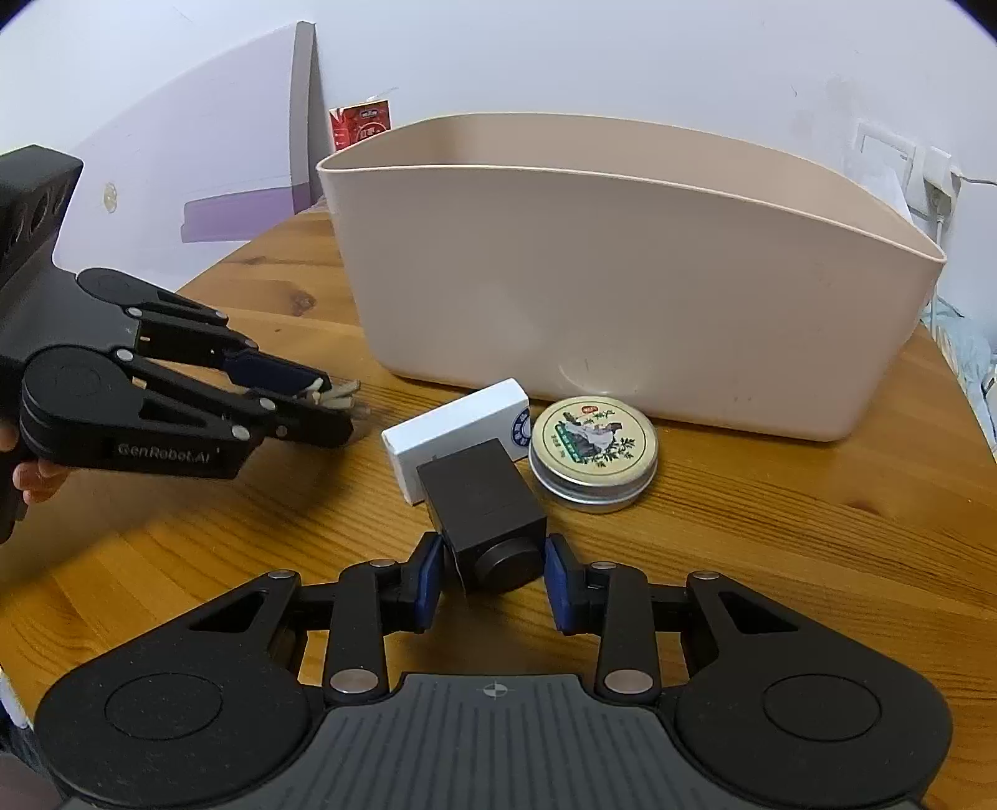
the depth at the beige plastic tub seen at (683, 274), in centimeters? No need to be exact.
15 cm
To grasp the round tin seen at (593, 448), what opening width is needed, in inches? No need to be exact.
2 in
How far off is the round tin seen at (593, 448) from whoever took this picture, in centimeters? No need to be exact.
18 cm
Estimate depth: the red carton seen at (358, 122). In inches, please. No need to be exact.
15 in
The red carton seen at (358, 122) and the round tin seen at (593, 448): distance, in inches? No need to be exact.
17 in
